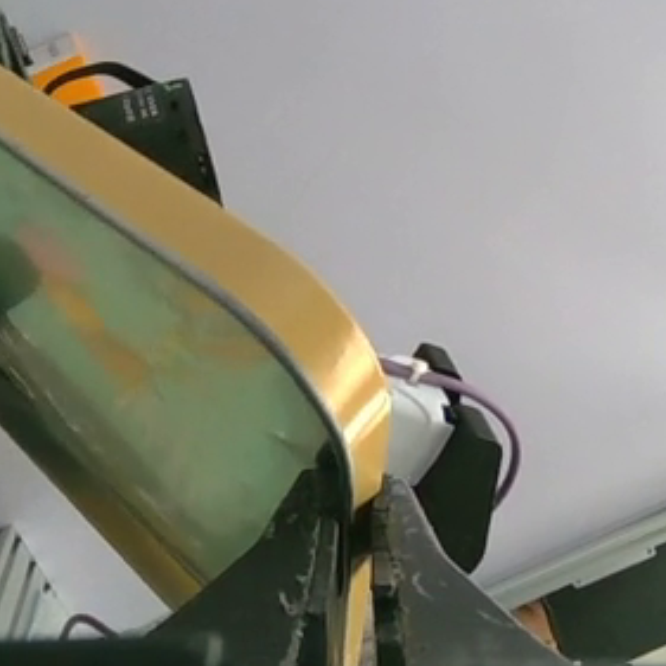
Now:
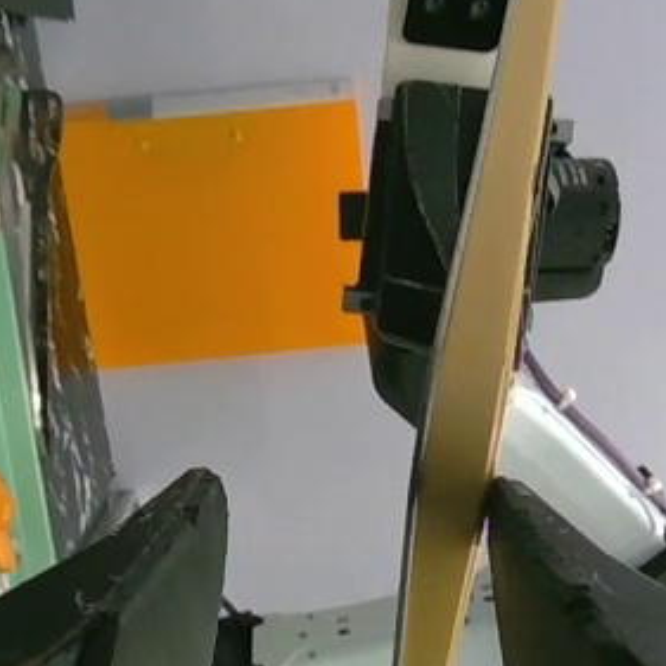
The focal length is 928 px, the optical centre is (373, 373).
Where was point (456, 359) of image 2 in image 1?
moved
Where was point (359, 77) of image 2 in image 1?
[73, 29]
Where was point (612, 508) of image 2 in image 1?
[408, 437]
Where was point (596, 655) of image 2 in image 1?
on the gripper
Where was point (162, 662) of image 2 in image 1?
on the gripper
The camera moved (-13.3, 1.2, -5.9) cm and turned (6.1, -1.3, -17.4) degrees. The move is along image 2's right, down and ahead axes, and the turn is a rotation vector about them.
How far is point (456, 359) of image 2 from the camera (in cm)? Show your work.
In image 1: it moved, so can't triangulate
Estimated depth ≈ 13.9 cm
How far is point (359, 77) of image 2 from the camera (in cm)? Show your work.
In image 1: (73, 29)
Lens distortion: small
With the camera's turn undone = (73, 29) rotated by (-6.1, 1.3, 17.4) degrees = (203, 71)
Parallax in x = 203 - 359 = -156 px
Pixels from centre = 203 - 373 = -170 px
Depth = (focal length * move right - pixels from centre * move ahead) / parallax = (928 * (-13.3) - (-170) * (-5.9)) / (-156) = (-12342.4 - 1003) / (-156) = -13345.4 / (-156) = 85.5 cm
